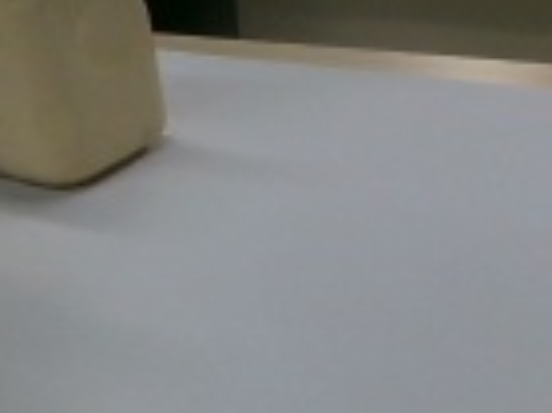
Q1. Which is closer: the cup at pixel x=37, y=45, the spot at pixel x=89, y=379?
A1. The nearer one is the spot at pixel x=89, y=379.

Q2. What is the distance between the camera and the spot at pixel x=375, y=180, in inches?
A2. Depth: 15.0 in.

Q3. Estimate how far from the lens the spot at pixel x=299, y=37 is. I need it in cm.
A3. 179.2 cm or so.

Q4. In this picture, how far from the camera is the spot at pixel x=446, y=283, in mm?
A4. Somewhere near 298 mm.

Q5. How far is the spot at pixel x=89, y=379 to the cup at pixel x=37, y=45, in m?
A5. It's about 0.171 m.

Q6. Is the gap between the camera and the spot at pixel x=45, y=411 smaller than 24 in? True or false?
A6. true

